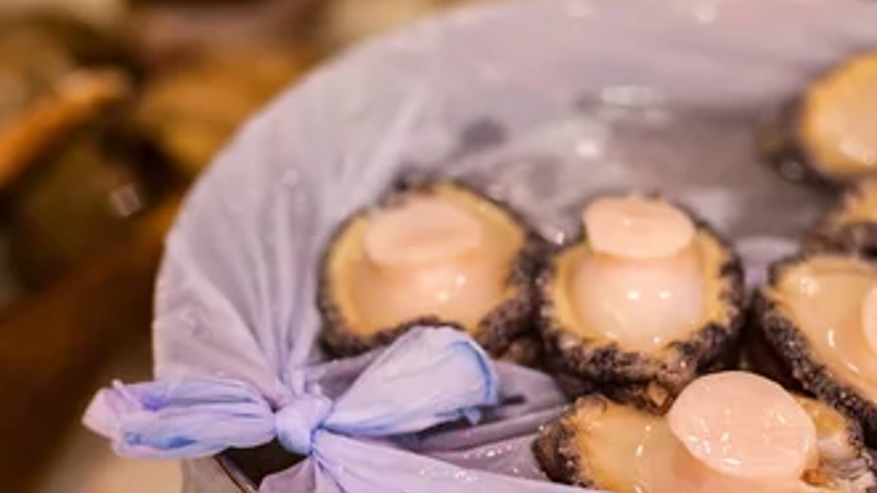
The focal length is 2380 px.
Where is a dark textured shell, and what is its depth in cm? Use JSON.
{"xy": [573, 470], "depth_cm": 49.1}
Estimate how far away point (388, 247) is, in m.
0.546
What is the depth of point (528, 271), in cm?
55.2
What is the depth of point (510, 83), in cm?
63.8
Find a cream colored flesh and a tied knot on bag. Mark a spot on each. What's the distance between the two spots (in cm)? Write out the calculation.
Cream colored flesh: pixel (692, 481), depth ≈ 48.5 cm
Tied knot on bag: pixel (303, 409), depth ≈ 48.1 cm
Difference across the image ≈ 8.0 cm
Depth difference = 48.5 - 48.1 = 0.4 cm
Distance = √(difference across the image² + depth difference²) = √(8.0² + 0.4²) = 8.0 cm
